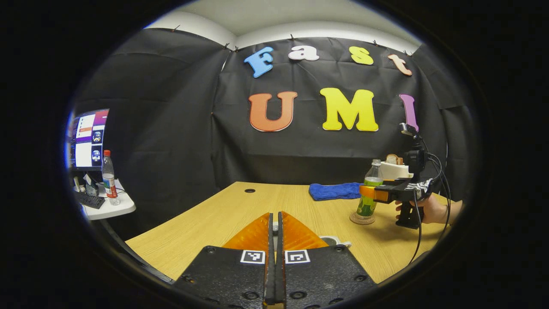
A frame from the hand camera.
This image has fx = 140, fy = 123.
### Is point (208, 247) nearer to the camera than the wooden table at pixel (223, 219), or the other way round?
point (208, 247)

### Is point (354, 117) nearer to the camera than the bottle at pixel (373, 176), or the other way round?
bottle at pixel (373, 176)

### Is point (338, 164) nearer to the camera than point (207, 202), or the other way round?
point (207, 202)

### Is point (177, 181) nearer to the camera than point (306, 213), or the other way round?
point (306, 213)

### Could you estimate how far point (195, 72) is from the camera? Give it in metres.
0.689

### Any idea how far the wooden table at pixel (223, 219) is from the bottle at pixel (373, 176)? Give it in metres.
0.457

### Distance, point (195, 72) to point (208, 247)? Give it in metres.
1.119

